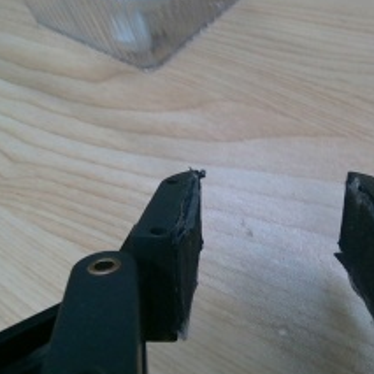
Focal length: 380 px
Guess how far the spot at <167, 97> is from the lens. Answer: 7.0 inches.
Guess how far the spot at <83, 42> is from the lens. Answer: 8.5 inches.
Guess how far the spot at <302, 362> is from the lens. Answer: 4.1 inches.
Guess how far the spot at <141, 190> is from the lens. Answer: 6.0 inches.
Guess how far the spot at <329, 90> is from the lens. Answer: 6.3 inches.
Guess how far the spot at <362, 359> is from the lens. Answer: 4.0 inches.
